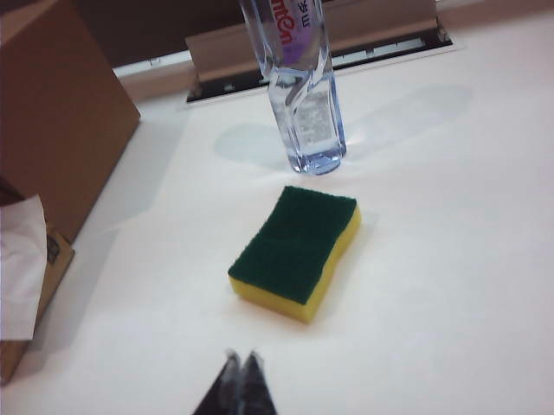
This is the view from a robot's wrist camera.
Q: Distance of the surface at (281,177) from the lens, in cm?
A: It's 41.1 centimeters away.
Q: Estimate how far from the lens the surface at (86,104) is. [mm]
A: About 463 millimeters from the camera.
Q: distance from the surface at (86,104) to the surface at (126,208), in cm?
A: Looks like 13.6 centimeters.
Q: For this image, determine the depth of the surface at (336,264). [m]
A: About 0.317 meters from the camera.
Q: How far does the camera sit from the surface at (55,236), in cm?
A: It's roughly 38.5 centimeters from the lens.
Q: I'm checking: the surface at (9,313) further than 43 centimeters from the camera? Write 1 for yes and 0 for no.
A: 0
